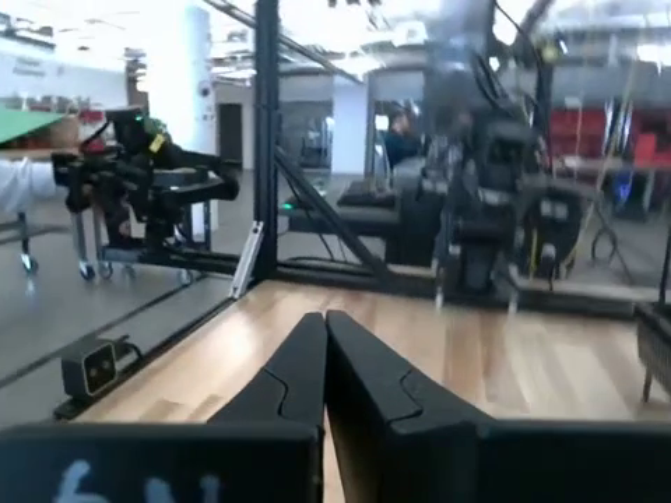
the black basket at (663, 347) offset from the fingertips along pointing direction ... 0.23 m
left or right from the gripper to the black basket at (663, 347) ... Right
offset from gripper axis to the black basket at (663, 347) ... 0.31 m to the right and 0.15 m down
